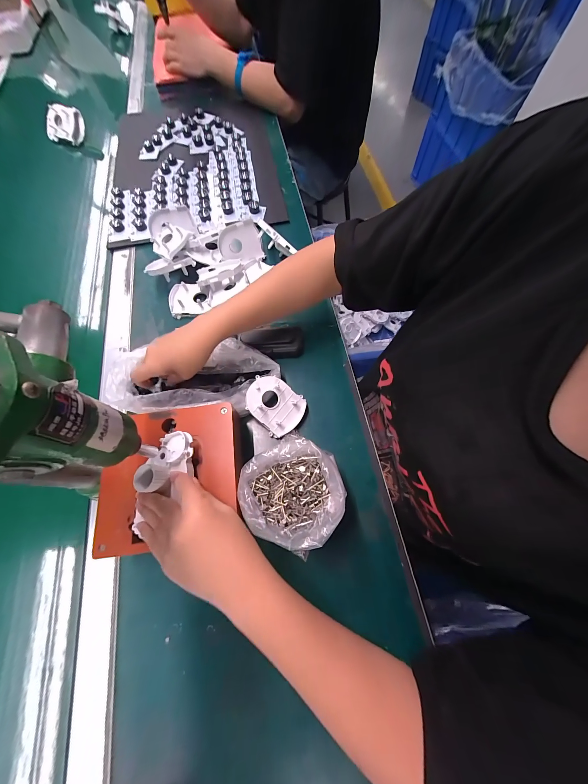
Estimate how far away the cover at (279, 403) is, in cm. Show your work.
Edges: (253, 381), (298, 425)
Actual size ≈ 8.8 cm
Apparent size = √((298 - 253)² + (425 - 381)²) = 63 px
Focal length ≈ 270 px
Depth = focal length × actual size / apparent size = 270 × 8.8 / 63 = 37.7 cm
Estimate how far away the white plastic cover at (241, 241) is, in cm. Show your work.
Edges: (218, 249), (261, 239)
Actual size ≈ 8.1 cm
Apparent size = √((261 - 218)² + (249 - 239)²) = 44 px
Depth = focal length × actual size / apparent size = 270 × 8.1 / 44 = 49.7 cm
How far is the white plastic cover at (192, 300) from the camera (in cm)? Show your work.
Edges: (168, 300), (209, 300)
Actual size ≈ 7.1 cm
Apparent size = 209 - 168 = 41 px
Depth = focal length × actual size / apparent size = 270 × 7.1 / 41 = 46.8 cm
